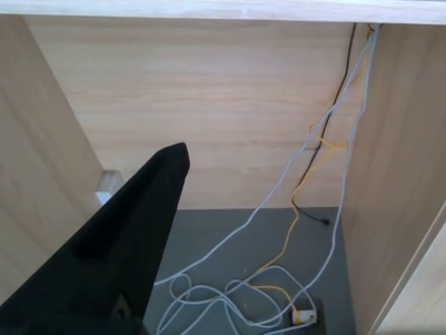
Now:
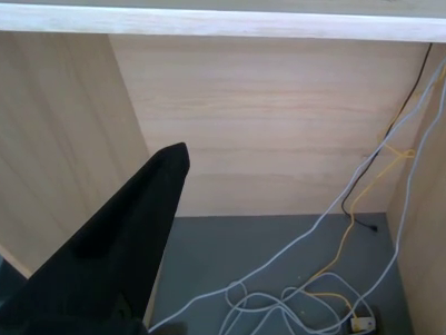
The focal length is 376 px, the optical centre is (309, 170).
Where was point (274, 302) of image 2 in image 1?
[216, 294]
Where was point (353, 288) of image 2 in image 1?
[297, 281]
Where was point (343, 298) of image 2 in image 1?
[282, 291]
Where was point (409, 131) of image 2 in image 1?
[347, 124]
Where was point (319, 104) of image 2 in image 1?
[251, 95]
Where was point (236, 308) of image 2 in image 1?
[178, 300]
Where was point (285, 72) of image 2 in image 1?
[211, 64]
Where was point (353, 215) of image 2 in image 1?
[306, 209]
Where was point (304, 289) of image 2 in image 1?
[248, 282]
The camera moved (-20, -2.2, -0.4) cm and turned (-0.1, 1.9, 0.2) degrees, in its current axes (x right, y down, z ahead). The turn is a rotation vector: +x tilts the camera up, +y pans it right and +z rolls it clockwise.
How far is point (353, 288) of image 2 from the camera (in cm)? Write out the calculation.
Match in image 1: (297, 281)
Lens distortion: small
Without the rotation = (297, 281) rotated by (0.1, -1.9, -0.2) degrees = (285, 281)
Parallax in x = 285 - 353 = -68 px
Pixels from centre = 285 - 309 = -24 px
Depth = (focal length · move right - pixels from centre · move ahead) / parallax = (376 · (-20) - (-24) · (-0.4)) / (-68) = (-7520 - 9.6) / (-68) = -7529.6 / (-68) = 110.7 cm
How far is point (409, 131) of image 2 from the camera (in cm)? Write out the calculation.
Match in image 1: (347, 124)
Lens distortion: small
Without the rotation = (347, 124) rotated by (0.1, -1.9, -0.2) degrees = (334, 123)
Parallax in x = 334 - 409 = -75 px
Pixels from centre = 334 - 309 = 25 px
Depth = (focal length · move right - pixels from centre · move ahead) / parallax = (376 · (-20) - 25 · (-0.4)) / (-75) = (-7520 - (-10)) / (-75) = -7510 / (-75) = 100.1 cm
